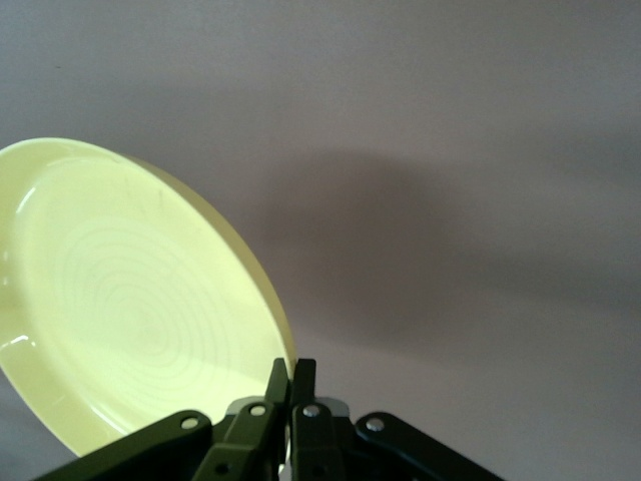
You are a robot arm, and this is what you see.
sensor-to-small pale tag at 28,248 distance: Not visible
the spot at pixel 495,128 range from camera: 290 mm
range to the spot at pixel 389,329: 388 mm
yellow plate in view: True
